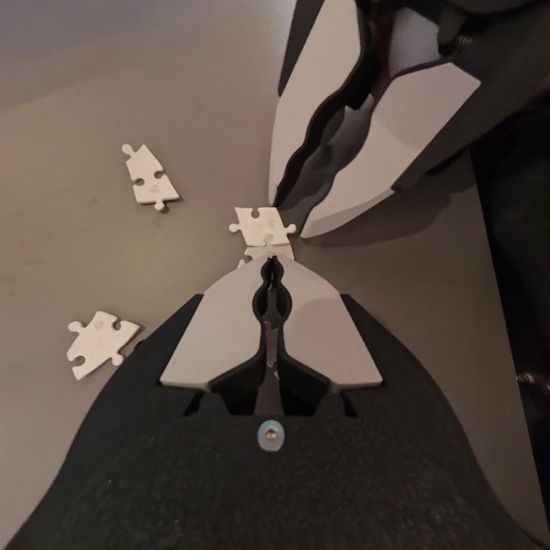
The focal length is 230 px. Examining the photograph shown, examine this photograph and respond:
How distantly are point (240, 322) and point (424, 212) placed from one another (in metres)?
0.157

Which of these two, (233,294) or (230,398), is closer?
(230,398)

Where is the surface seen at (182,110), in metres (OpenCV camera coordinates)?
(-0.062, -0.110, 0.154)

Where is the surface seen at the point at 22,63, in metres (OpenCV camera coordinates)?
(-0.161, -0.134, 0.147)

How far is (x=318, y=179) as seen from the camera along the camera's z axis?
0.158 m

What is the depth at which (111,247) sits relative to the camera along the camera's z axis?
0.459ft

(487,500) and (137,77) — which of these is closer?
(487,500)

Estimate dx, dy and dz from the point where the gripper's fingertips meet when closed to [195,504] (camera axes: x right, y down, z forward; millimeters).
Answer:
(-13, 49, -103)

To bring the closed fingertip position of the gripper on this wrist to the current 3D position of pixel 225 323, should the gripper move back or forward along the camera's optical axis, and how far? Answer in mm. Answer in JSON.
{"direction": "back", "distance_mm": 62}

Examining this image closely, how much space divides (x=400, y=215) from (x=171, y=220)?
0.506ft

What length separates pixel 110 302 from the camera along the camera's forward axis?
13.6 centimetres

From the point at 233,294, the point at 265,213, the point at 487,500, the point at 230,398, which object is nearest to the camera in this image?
the point at 487,500

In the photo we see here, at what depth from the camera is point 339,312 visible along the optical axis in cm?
8.6

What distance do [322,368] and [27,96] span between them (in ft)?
0.762

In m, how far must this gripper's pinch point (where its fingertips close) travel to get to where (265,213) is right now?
0.032

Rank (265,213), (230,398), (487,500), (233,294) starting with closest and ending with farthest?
(487,500), (230,398), (233,294), (265,213)

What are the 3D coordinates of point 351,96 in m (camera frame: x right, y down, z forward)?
(0.036, -0.084, 0.108)

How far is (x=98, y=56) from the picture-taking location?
0.153 metres

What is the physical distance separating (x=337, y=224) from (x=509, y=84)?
7.4 cm

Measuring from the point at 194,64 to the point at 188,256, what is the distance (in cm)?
13.4

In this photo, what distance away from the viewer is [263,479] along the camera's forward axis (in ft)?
0.141

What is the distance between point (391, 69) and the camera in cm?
11.1

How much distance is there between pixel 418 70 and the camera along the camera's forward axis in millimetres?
83

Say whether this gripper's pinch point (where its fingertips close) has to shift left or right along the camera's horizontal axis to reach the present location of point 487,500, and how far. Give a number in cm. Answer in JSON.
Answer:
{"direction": "right", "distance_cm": 4.1}

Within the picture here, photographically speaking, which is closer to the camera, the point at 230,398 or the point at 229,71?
the point at 230,398

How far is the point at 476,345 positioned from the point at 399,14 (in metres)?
0.188

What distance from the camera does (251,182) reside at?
154 millimetres
